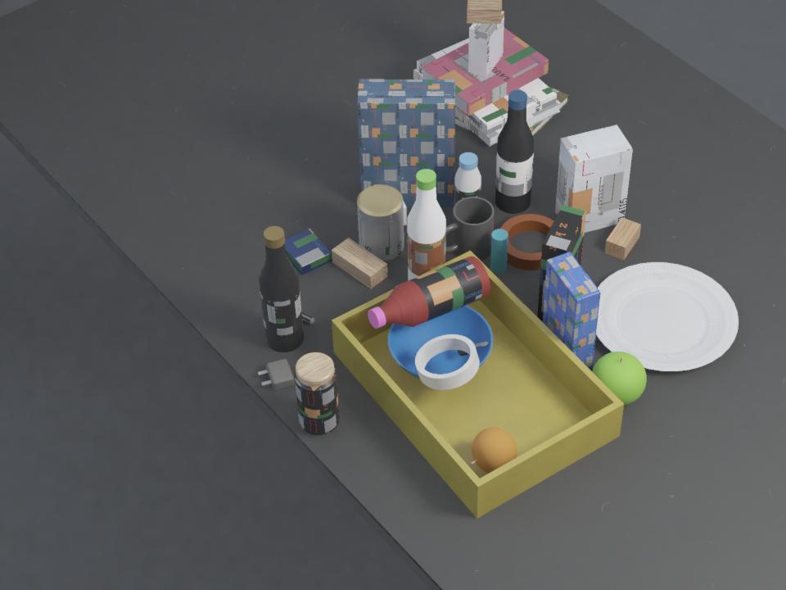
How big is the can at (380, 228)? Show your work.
Real size ≈ 12.2 cm
Edges: (379, 184), (381, 259)
Apparent size = sqrt((381 - 379)^2 + (259 - 184)^2) = 75 px
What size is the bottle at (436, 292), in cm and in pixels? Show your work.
Real size ≈ 19.8 cm
Edges: (369, 320), (486, 273)
Apparent size = sqrt((486 - 369)^2 + (320 - 273)^2) = 126 px
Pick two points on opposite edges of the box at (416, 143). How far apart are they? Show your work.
Real size ≈ 15.3 cm
Edges: (359, 143), (453, 143)
Apparent size = 453 - 359 = 94 px
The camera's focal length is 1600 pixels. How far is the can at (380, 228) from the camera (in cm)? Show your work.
Depth = focal length * real size / apparent size = 1600 * 12.2 / 75 = 260.3 cm
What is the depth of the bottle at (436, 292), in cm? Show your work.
Depth = focal length * real size / apparent size = 1600 * 19.8 / 126 = 251.4 cm
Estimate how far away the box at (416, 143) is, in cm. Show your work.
Depth = focal length * real size / apparent size = 1600 * 15.3 / 94 = 260.4 cm
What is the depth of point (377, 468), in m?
2.341
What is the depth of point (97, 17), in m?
3.095
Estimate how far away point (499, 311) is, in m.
2.519
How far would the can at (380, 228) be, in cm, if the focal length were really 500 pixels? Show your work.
Depth = focal length * real size / apparent size = 500 * 12.2 / 75 = 81.3 cm
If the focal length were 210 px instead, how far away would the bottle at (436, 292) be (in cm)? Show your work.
Depth = focal length * real size / apparent size = 210 * 19.8 / 126 = 33.0 cm
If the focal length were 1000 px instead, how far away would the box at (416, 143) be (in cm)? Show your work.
Depth = focal length * real size / apparent size = 1000 * 15.3 / 94 = 162.8 cm
